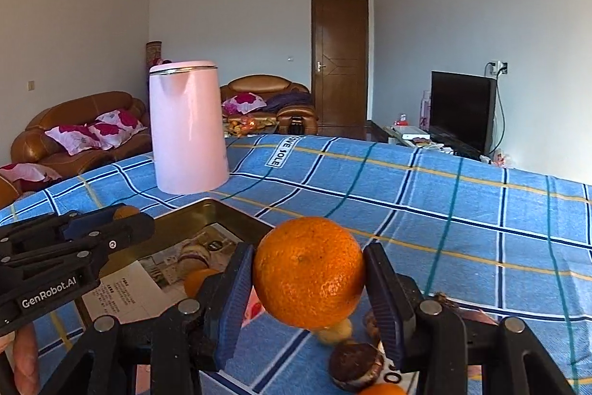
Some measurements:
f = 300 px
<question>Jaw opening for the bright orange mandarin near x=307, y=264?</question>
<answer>About 42 mm</answer>
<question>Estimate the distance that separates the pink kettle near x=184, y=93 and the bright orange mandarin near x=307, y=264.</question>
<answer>About 396 mm</answer>
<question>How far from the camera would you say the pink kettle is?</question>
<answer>About 413 mm</answer>
